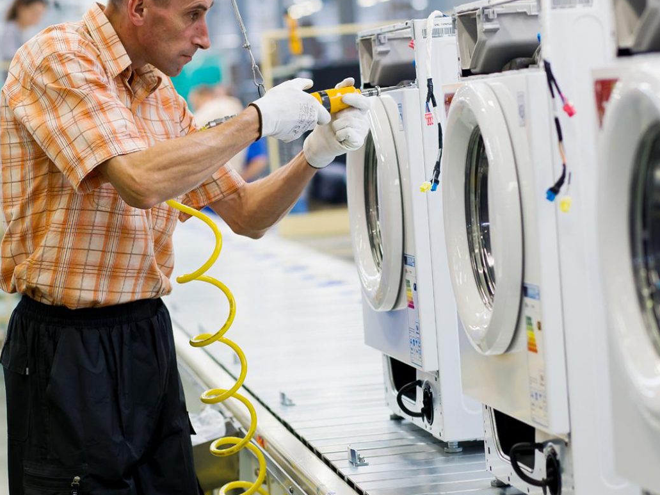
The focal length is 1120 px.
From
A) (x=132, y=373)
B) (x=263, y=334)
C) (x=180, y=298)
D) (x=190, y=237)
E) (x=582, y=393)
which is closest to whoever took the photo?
(x=582, y=393)

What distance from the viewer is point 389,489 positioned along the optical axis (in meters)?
2.82

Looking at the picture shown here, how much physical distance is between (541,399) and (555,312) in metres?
0.19

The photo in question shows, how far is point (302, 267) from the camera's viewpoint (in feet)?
24.8

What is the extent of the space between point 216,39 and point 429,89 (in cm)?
2313

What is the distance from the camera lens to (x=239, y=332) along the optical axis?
5364mm

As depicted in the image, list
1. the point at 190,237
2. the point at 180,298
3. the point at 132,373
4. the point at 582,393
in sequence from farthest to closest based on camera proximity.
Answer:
1. the point at 190,237
2. the point at 180,298
3. the point at 132,373
4. the point at 582,393

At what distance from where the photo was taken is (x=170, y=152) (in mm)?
2576

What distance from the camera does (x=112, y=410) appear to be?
110 inches

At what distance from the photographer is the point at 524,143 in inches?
92.3

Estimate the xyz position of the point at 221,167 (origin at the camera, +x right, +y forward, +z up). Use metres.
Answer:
(-0.29, 2.98, 0.21)

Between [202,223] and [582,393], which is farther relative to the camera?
[202,223]

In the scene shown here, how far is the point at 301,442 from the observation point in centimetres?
340

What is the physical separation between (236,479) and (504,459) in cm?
169

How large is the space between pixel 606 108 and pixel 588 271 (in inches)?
19.7

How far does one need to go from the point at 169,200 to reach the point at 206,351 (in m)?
2.09

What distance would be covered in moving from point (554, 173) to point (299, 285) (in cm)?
446

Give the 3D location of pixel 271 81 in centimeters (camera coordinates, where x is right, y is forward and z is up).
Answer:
(-57, 1090, 161)

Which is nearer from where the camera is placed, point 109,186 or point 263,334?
point 109,186

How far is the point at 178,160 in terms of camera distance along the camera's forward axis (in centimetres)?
258

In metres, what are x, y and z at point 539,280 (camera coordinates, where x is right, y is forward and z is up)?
(0.44, 2.34, -0.07)

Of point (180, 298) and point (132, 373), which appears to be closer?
point (132, 373)

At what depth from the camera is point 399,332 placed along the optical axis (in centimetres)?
332
